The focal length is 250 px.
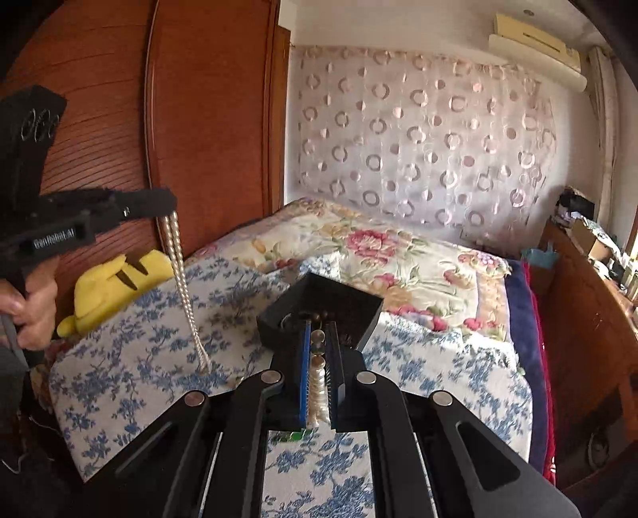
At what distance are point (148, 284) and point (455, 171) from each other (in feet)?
6.718

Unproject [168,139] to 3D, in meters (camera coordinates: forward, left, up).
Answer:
(0.724, 0.577, 0.499)

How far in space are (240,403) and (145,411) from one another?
280mm

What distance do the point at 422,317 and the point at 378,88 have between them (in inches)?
71.35

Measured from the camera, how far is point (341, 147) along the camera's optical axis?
1.962 m

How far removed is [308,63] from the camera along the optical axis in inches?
65.03

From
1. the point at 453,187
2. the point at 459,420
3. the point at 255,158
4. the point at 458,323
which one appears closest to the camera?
the point at 459,420

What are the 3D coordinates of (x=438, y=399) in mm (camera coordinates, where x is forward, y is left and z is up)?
(64, -39, -42)

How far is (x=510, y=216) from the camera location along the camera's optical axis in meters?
1.496

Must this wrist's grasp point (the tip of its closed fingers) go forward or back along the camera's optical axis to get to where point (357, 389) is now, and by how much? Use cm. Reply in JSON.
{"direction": "back", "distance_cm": 5.4}

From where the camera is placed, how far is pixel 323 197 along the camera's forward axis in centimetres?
229.5

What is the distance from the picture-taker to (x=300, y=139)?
2.091 meters

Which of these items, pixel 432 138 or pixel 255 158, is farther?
pixel 432 138

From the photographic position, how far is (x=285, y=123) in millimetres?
2047

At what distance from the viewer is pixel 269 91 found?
1072 mm

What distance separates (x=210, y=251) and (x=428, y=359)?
2.876 feet

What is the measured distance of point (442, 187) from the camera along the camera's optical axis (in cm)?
172.7

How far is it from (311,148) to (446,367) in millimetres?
2205

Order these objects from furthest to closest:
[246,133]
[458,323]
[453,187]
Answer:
[453,187], [246,133], [458,323]

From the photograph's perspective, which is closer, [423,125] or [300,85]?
[423,125]

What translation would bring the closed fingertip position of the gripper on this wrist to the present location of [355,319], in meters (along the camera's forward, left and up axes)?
(0.231, -0.055, -0.040)

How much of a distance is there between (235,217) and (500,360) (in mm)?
1343

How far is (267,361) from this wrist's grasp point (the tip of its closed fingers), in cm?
20.9

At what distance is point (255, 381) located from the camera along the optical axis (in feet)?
0.247

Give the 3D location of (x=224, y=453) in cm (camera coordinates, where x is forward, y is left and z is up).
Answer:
(4.5, 2.3, -4.6)

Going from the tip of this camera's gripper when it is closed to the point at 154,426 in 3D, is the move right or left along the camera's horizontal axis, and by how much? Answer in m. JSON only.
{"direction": "left", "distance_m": 0.050}

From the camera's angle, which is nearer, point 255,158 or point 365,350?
point 365,350
